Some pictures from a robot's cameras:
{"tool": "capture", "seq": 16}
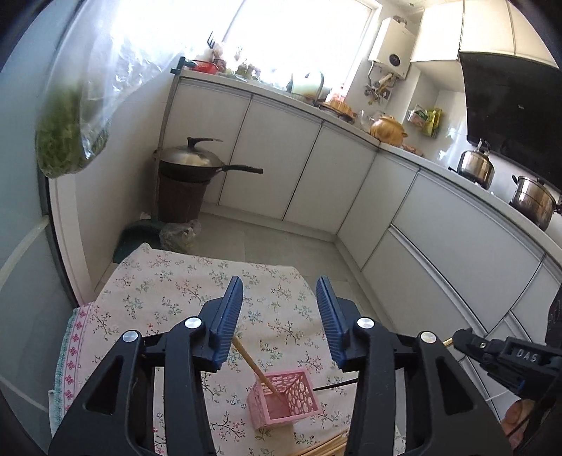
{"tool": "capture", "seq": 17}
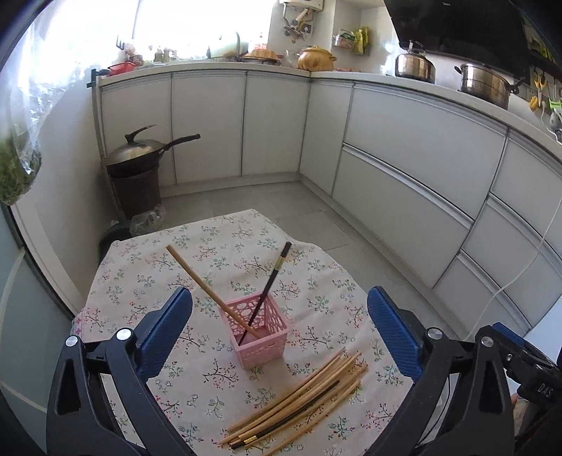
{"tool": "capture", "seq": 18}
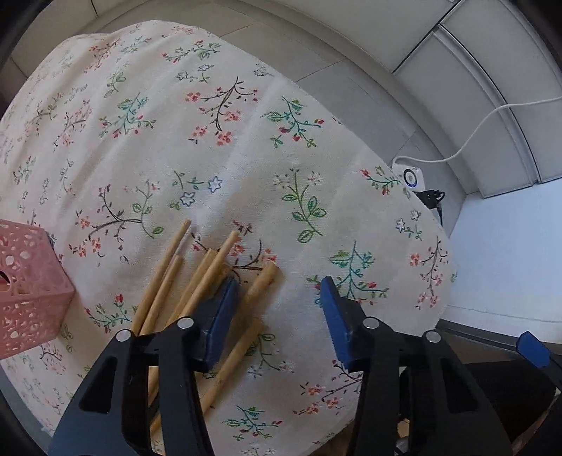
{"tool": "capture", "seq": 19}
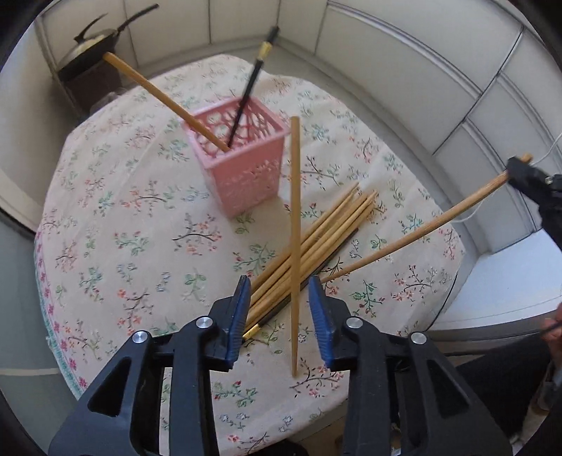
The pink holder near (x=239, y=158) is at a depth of sixteen centimetres.
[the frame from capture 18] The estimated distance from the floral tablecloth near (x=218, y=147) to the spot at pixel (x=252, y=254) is seven centimetres.
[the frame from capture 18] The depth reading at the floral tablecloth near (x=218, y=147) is twelve centimetres.
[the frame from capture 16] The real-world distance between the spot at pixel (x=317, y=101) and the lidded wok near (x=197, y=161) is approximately one hundred centimetres.
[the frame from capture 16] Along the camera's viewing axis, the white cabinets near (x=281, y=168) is one hundred sixteen centimetres out.
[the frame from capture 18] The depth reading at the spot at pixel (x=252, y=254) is twelve centimetres.
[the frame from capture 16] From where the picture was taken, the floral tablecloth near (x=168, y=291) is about forty centimetres away.
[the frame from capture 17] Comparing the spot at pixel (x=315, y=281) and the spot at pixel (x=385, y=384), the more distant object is the spot at pixel (x=315, y=281).
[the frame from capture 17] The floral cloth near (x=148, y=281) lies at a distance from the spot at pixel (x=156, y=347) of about forty centimetres.
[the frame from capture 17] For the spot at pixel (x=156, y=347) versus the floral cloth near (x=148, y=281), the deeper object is the floral cloth near (x=148, y=281).
